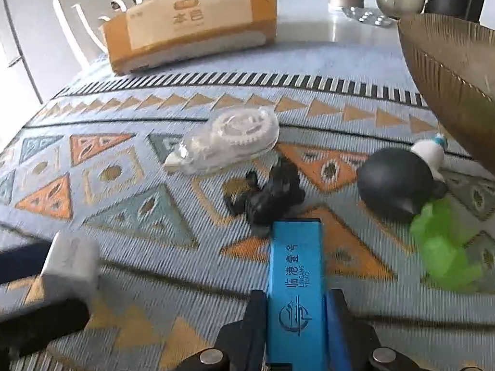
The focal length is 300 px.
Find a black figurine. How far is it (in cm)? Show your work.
Location: (266, 202)
Opposite edges: (246, 215), (296, 167)
Size in the image = sqrt((296 - 246)**2 + (215 - 167)**2) = 69 px
True size ~ 3.5 cm
Distance = focal length * true size / size in the image = 300 * 3.5 / 69 = 15.2 cm
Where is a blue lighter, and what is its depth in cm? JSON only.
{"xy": [295, 339], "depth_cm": 10.4}
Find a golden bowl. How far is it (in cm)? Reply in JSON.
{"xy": [456, 53], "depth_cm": 22.6}
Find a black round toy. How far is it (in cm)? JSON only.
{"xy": [397, 183], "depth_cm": 13.1}
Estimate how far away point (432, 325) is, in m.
0.118
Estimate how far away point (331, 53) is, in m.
0.289
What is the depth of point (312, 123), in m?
0.204
